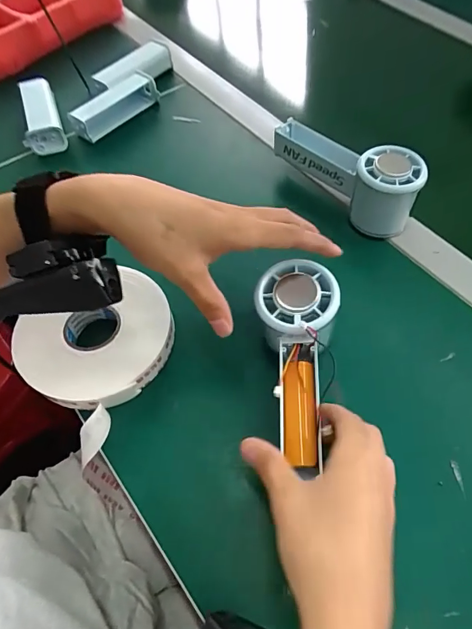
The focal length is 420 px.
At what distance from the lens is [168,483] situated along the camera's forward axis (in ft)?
0.934

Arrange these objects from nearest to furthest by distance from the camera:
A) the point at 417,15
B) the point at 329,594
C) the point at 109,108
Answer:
the point at 329,594 < the point at 109,108 < the point at 417,15

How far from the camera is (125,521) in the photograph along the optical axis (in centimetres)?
42.3

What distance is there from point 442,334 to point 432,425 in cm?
7.8

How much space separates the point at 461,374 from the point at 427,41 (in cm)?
55.9

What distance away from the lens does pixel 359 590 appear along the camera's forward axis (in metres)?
0.169

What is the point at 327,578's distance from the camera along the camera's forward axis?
17.5 cm

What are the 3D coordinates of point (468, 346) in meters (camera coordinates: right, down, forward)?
(0.182, 0.025, 0.315)

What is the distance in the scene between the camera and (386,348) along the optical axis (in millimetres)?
330

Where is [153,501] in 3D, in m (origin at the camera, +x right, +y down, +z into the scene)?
(-0.054, 0.125, 0.278)

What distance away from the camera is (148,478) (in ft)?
0.943

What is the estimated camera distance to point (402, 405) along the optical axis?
11.76 inches

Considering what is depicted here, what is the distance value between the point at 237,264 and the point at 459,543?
0.266 m

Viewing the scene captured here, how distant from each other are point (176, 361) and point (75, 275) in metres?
0.122

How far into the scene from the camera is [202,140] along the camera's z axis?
51.1cm

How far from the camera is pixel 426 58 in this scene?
2.167 ft

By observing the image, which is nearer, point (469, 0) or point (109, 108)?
point (109, 108)

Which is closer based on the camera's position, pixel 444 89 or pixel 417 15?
pixel 417 15

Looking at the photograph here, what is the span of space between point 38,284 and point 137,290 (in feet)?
0.342

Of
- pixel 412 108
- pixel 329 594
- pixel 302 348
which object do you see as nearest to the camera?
pixel 329 594

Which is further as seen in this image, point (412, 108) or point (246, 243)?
point (412, 108)

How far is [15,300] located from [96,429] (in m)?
0.103

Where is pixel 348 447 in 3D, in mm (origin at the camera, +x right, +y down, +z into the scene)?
(63, 75, 227)
